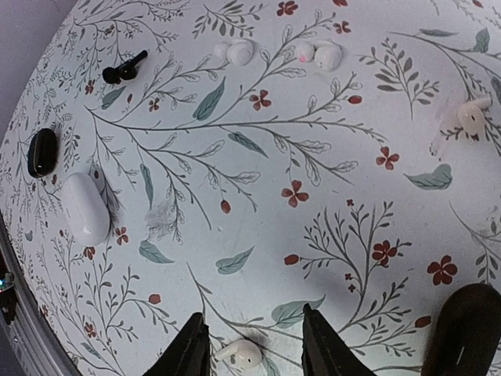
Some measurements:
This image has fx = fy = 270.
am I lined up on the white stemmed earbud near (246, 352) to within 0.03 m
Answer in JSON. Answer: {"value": false}
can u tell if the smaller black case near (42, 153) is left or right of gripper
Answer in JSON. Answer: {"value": "left"}
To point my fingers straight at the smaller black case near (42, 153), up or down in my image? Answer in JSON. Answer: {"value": "up"}
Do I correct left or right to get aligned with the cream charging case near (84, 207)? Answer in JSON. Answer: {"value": "left"}
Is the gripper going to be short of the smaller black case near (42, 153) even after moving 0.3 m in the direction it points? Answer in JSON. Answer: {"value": false}
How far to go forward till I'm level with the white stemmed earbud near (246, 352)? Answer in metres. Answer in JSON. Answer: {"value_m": 0.021}
